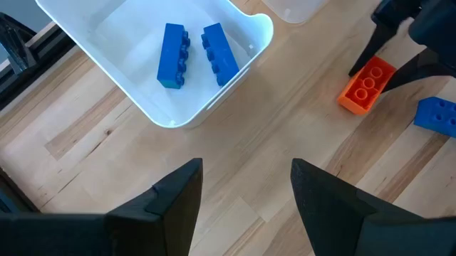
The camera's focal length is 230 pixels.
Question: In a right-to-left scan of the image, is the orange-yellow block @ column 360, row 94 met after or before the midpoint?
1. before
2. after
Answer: 1

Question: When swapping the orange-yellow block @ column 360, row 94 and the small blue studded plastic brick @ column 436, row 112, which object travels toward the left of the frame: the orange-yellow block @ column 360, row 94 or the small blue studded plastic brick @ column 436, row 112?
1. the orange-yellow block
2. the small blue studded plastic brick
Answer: 2

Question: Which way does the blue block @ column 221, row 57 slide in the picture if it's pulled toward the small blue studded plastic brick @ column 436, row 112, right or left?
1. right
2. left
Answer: 1

